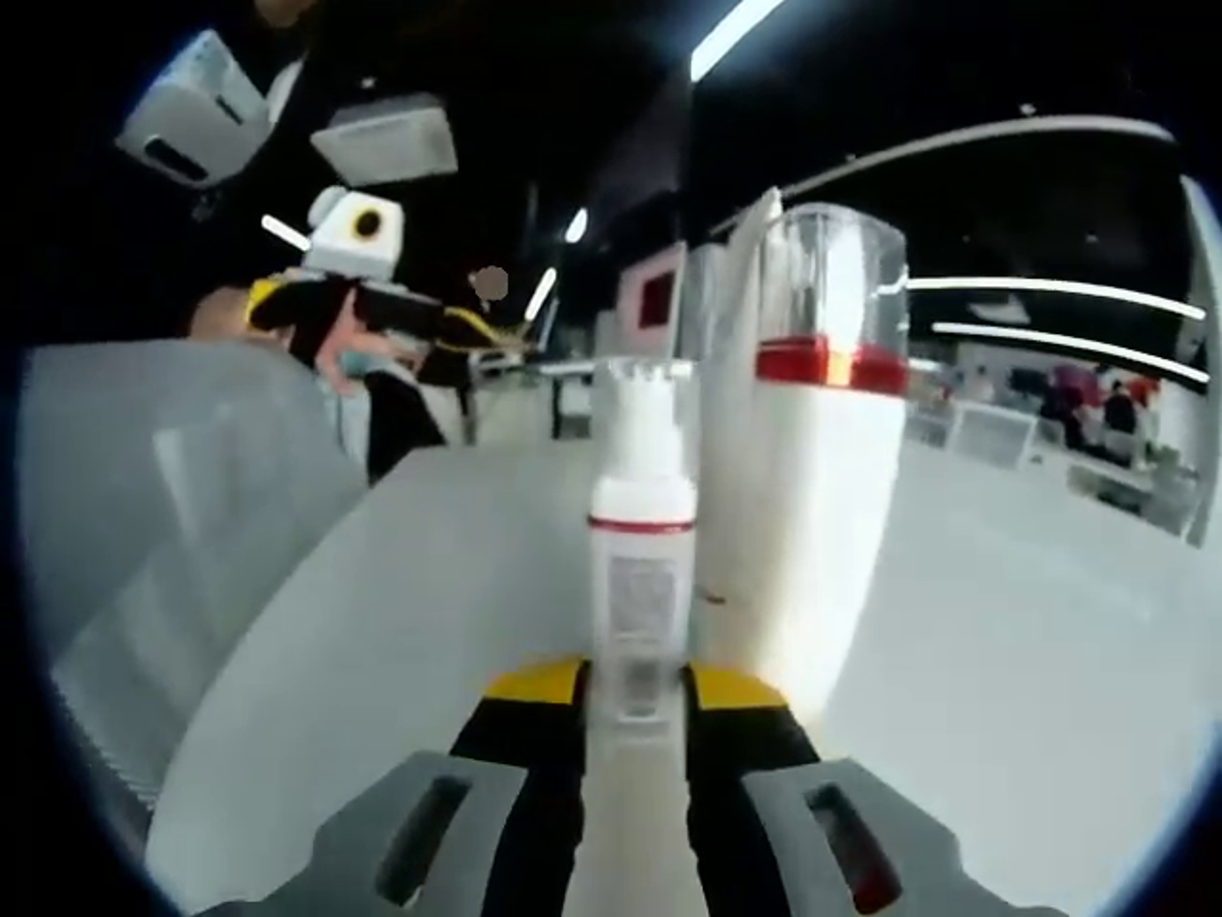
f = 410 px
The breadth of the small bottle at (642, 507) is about 2.5 centimeters.
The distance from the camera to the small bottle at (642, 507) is 9.5 centimeters.
